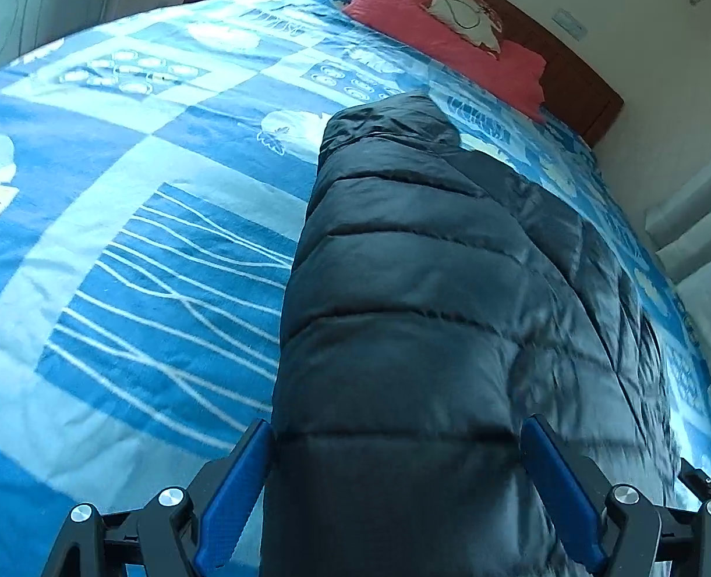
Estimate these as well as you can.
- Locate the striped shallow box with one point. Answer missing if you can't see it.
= missing
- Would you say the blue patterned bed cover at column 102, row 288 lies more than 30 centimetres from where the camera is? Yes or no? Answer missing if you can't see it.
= no
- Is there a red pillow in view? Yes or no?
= yes
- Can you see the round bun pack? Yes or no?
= no
